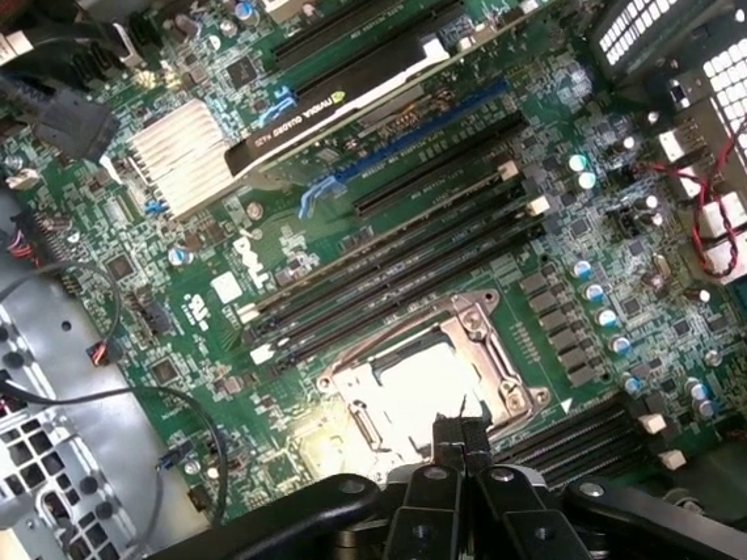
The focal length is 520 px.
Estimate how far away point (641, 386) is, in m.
0.26
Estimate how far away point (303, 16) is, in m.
0.25
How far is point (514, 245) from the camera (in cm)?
24.5
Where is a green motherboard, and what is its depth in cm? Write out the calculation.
Location: (502, 265)
Opposite edges: (127, 379), (650, 127)
Size in the image = √((650 - 127)² + (379 - 127)²) = 581 px
Real size ≈ 29.5 cm
Depth = focal length × real size / size in the image = 520 × 29.5 / 581 = 26.4 cm
